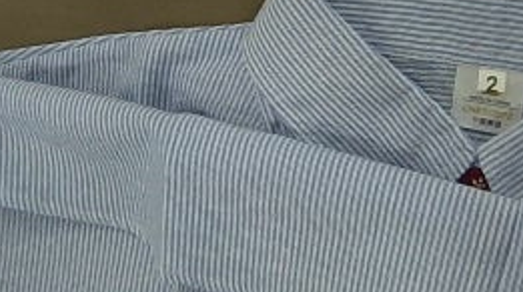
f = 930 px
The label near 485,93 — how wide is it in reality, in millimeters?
25 millimeters

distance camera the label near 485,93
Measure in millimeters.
338 millimeters

